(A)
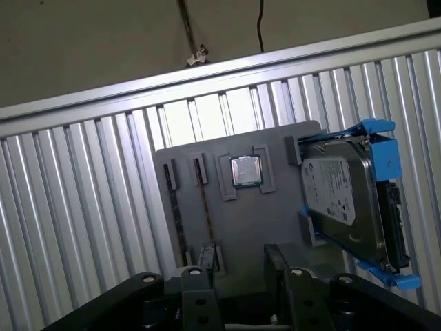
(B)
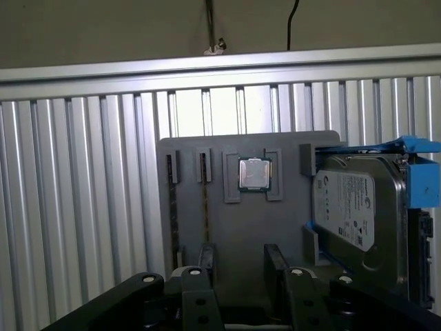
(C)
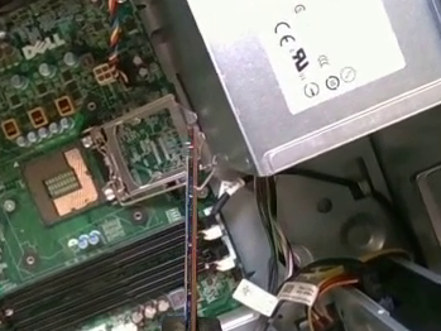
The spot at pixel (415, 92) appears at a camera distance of 18.2 centimeters.
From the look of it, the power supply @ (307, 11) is 17.6 centimeters from the camera.
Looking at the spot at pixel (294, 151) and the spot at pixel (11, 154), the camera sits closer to the spot at pixel (294, 151).
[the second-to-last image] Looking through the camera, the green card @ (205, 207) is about 30.5 centimeters away.
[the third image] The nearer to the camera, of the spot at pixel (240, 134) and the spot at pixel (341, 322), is the spot at pixel (240, 134).
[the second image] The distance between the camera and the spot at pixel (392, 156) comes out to 17.3 centimeters.
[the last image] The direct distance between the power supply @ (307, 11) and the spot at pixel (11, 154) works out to 20.9 centimeters.
